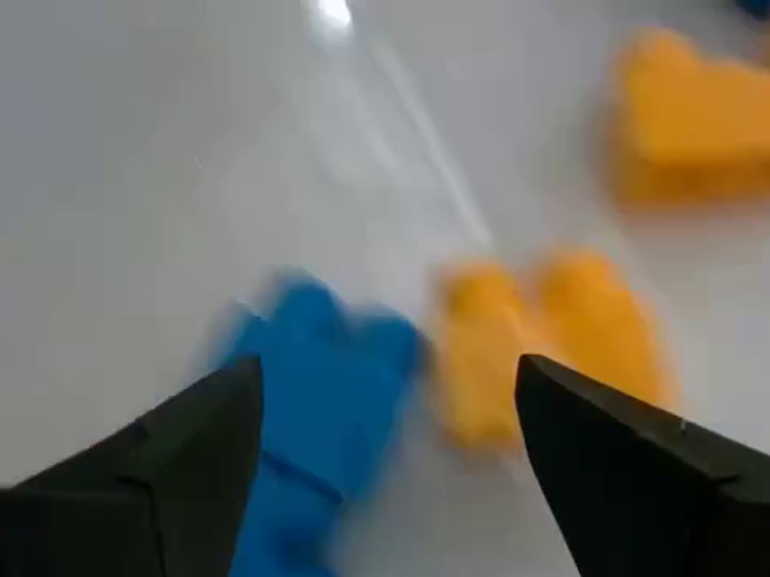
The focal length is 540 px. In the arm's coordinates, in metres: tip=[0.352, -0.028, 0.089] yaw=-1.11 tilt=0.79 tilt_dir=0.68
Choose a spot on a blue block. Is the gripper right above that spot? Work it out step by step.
Blue block: at (314, 396)
Going straight down, the gripper lands at: (420, 443)
Error right in the picture ≈ -0.030 m
Error up in the picture ≈ 0.011 m
Picture right, in the arm's axes = (cos(yaw), sin(yaw)) = (cos(-1.11), sin(-1.11)) = (0.445, -0.896)
Picture up, in the arm's axes = (-sin(yaw), cos(yaw)) = (0.896, 0.445)
Move = error right × picture right + error up × picture up = -0.030 × (0.445, -0.896) + 0.011 × (0.896, 0.445) = (-0.003, 0.032) m
Target = tip + move = (0.352, -0.028) + (-0.003, 0.032) = (0.349, 0.004) m
Distance to move = √((-0.003)² + 0.032²) = 0.032 m
Lined up (within 0.02 m)? 0.032 ≥ 0.02, so no
